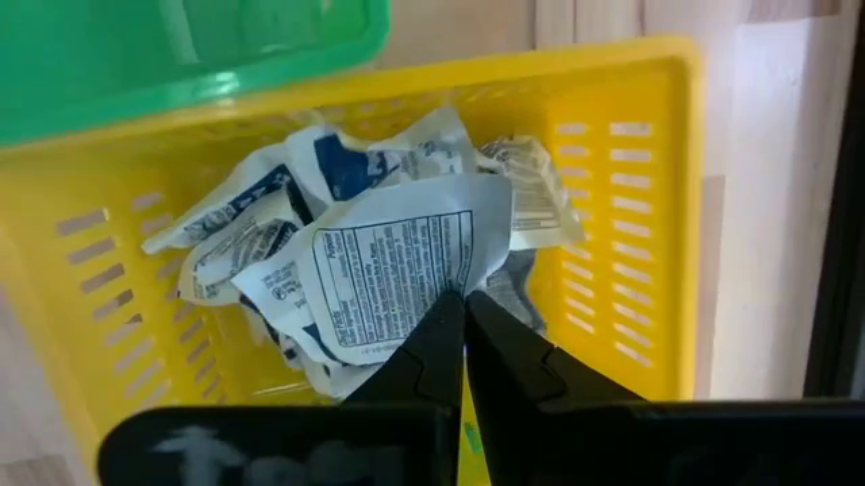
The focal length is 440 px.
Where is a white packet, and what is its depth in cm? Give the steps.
Pixel: (400, 245)
Edge pixels: (313, 316), (502, 177)
Span in the image = sqrt((502 - 313)^2 + (316 - 177)^2) = 235 px
Physical span: about 6.1 cm
Distance from the camera = focal length * physical span / span in the image = 440 * 6.1 / 235 = 11.4 cm
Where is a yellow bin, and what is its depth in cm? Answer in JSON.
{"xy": [139, 351], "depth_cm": 11.3}
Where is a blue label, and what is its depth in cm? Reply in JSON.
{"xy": [353, 169], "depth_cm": 11.7}
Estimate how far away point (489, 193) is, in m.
0.11
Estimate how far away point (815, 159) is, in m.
0.18
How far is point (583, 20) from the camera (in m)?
0.15
